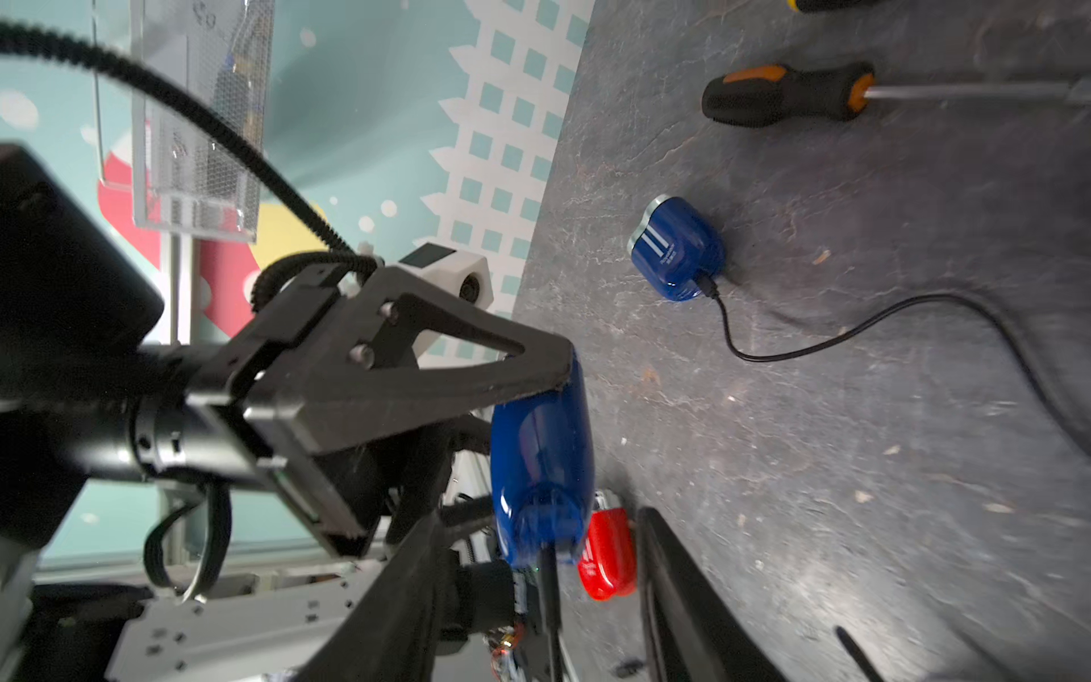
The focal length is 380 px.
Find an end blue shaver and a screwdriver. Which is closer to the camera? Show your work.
End blue shaver: pixel (543, 453), depth ≈ 11.5 cm
Screwdriver: pixel (756, 98), depth ≈ 22.5 cm
Compare the depths: 11.5 < 22.5
Closer to the camera: end blue shaver
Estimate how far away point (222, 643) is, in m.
0.298
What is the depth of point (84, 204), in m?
0.434
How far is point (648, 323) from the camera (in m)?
0.320
